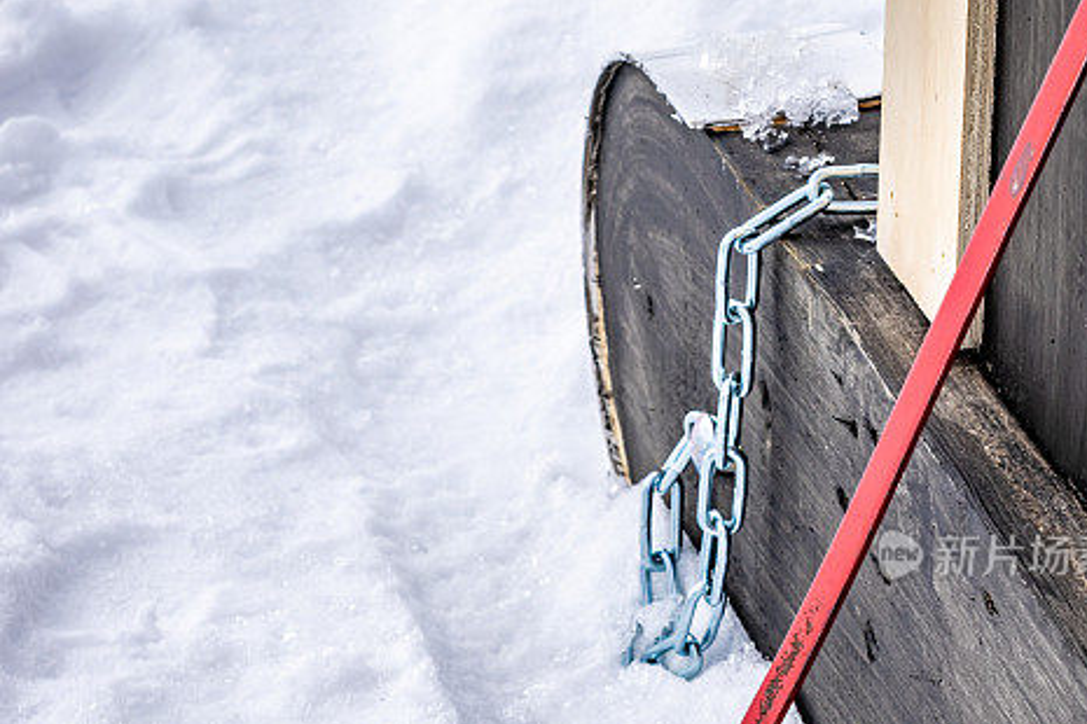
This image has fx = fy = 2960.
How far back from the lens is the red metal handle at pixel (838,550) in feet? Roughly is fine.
3 ft
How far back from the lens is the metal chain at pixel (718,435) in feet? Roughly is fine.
4 ft
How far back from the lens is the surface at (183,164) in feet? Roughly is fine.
6 ft
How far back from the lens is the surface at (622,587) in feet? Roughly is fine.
4 ft
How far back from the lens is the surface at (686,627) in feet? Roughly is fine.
4 ft
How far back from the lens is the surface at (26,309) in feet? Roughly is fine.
5 ft
